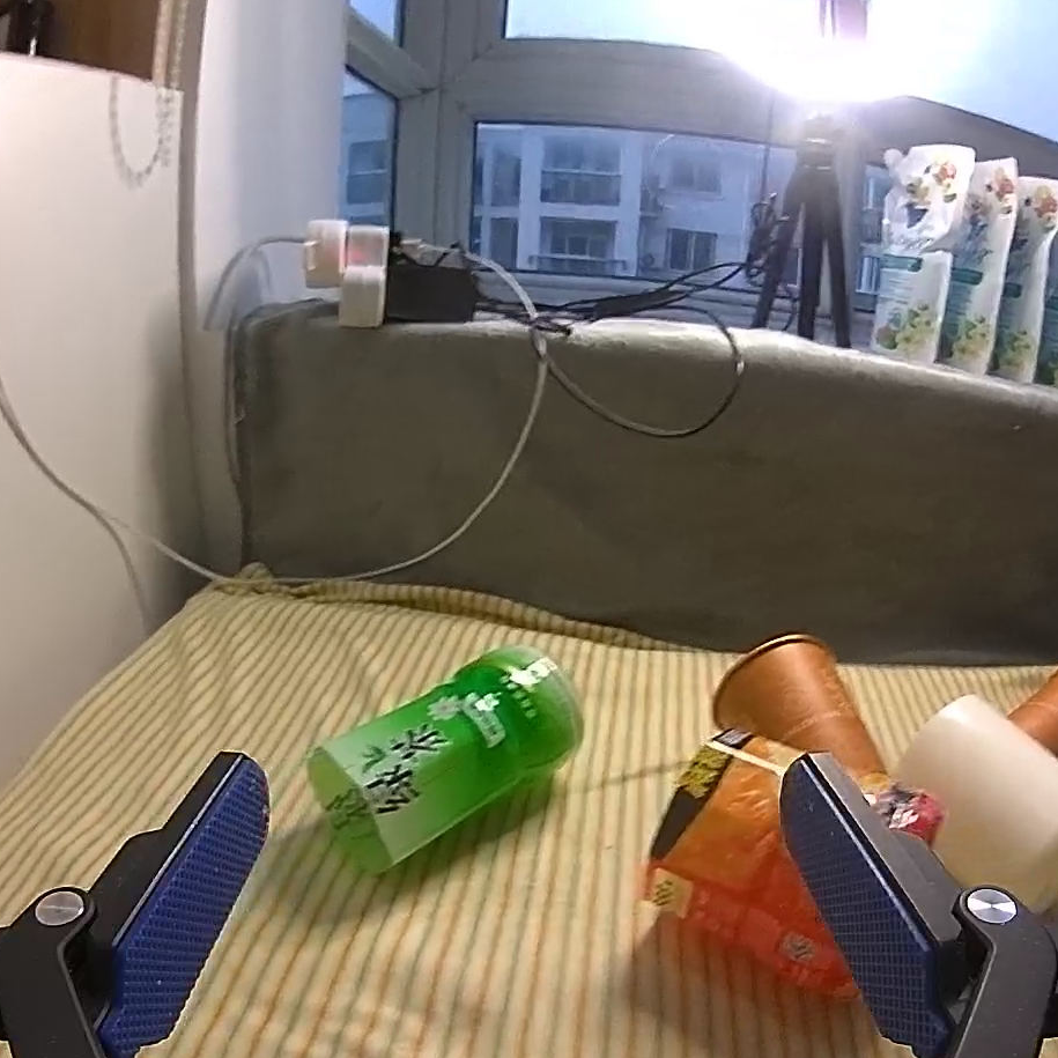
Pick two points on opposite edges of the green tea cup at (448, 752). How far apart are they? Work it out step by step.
Real size ≈ 5.5 cm
Edge pixels: (417, 696), (480, 810)
Size in pixels = √((480 − 417)² + (810 − 696)²) = 130 px
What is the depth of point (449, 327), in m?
0.457
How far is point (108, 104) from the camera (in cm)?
33.1
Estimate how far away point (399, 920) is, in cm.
25.2
